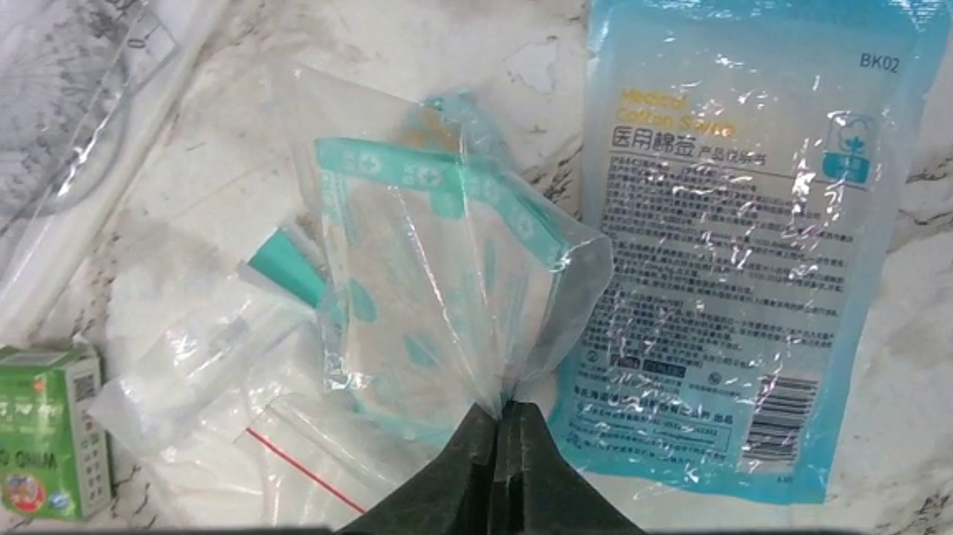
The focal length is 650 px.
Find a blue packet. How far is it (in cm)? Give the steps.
Location: (759, 81)
Edge pixels: (584, 204), (888, 241)
Span in the image = √((888 - 584)² + (241 - 204)²) = 306 px
Real span ≈ 8.4 cm
Distance = focal length × real span / span in the image = 650 × 8.4 / 306 = 17.8 cm
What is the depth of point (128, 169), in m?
0.214
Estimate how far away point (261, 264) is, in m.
0.214
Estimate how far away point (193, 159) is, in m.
0.211
